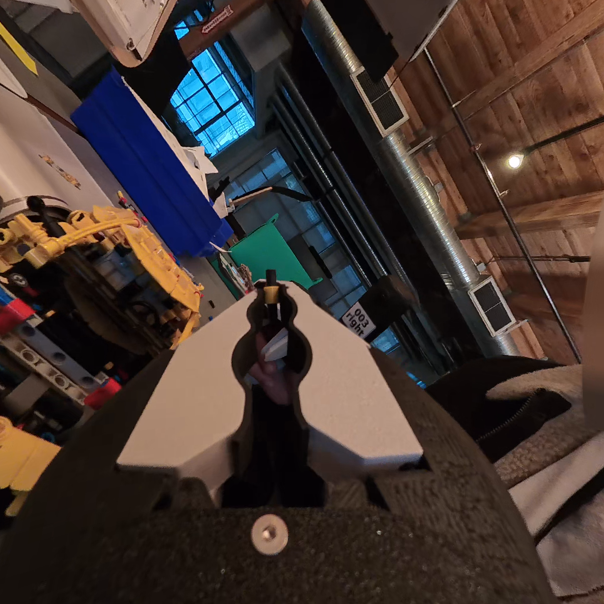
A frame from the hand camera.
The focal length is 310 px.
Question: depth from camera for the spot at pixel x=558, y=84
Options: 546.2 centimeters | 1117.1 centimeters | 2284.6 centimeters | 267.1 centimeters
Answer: 267.1 centimeters

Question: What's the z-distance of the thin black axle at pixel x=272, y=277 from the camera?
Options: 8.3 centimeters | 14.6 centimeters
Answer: 14.6 centimeters

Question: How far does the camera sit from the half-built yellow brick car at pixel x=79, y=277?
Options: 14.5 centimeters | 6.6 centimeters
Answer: 14.5 centimeters

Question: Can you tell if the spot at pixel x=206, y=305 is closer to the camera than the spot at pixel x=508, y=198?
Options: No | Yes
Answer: Yes

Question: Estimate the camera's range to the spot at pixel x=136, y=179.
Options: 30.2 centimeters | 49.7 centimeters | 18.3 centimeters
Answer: 49.7 centimeters

